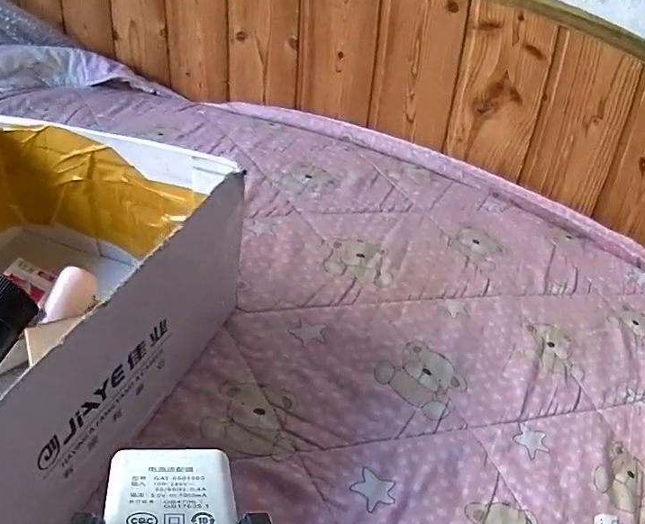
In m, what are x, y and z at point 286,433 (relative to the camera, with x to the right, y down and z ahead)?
(-0.020, 0.105, 0.331)

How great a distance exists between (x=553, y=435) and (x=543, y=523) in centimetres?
7.3

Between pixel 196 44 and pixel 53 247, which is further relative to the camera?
pixel 196 44

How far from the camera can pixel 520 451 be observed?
348 mm

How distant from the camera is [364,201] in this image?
55.5 centimetres

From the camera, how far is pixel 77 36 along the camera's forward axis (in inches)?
28.35

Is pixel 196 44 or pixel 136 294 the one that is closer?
pixel 136 294

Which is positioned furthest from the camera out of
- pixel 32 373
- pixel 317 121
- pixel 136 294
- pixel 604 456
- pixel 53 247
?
pixel 317 121

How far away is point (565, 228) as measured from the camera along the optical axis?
0.58 m

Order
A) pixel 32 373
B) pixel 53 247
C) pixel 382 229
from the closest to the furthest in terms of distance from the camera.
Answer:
1. pixel 32 373
2. pixel 53 247
3. pixel 382 229

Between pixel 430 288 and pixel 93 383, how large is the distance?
11.93 inches

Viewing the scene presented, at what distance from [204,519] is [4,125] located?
38.7 centimetres

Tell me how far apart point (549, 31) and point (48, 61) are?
63.7 cm

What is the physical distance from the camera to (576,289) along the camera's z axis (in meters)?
0.50

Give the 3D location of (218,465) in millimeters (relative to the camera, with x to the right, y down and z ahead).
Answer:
(-24, 48, 124)

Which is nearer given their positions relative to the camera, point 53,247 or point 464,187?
point 53,247

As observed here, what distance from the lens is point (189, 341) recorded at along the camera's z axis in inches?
13.25

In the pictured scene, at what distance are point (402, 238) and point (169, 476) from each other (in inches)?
16.45

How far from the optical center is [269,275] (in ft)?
1.46

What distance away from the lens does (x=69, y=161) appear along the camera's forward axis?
38.1 cm

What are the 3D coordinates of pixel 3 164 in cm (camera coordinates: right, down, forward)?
(-25.5, -9.3, 40.3)

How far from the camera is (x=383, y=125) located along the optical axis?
63.9cm

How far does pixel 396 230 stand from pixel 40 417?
38.4cm
